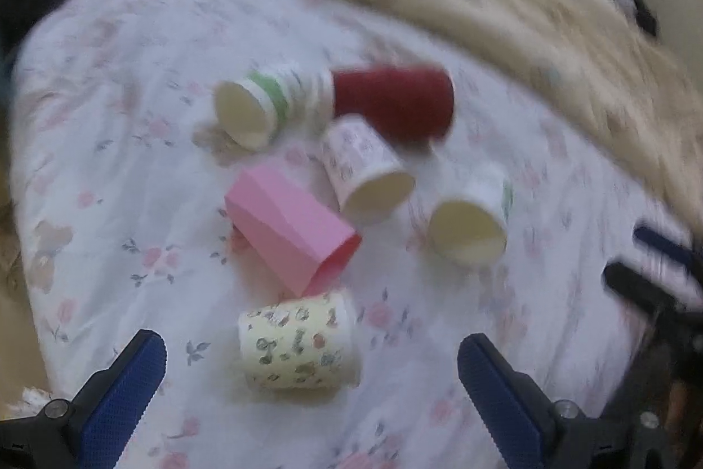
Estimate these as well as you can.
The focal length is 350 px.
<question>Horizontal direction for moving the cartoon-print cup near <301, 343> to the red cup near <410, 104>? (left/right)</question>
<answer>right</answer>
<question>Should the red cup near <410, 104> go down or up in the frame in order to reach the cartoon-print cup near <301, 343>?</question>
<answer>down</answer>
<question>To get the cartoon-print cup near <301, 343> over to the red cup near <410, 104>, would it have to move closer to the camera or farther from the camera?</question>
<answer>farther</answer>
<question>Please say whether the cartoon-print cup near <301, 343> is narrow enough for gripper fingers that open to 4.8 centimeters. Reply YES or NO.</question>
<answer>NO</answer>
